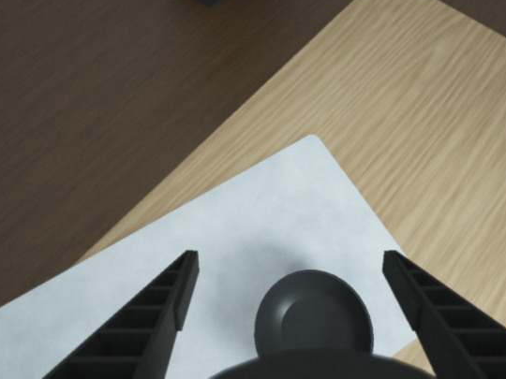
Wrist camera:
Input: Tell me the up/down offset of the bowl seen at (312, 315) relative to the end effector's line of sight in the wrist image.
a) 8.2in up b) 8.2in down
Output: b
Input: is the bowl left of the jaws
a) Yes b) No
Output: b
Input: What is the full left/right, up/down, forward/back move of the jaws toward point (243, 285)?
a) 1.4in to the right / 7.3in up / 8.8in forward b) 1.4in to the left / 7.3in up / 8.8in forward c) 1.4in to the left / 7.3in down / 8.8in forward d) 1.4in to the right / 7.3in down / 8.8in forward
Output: c
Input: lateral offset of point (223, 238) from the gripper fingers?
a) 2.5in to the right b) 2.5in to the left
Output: b
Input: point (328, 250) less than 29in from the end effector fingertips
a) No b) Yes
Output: b
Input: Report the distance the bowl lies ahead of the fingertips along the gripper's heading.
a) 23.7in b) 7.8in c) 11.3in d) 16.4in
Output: b
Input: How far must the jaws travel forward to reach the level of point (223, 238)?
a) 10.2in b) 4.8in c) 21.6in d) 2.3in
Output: a
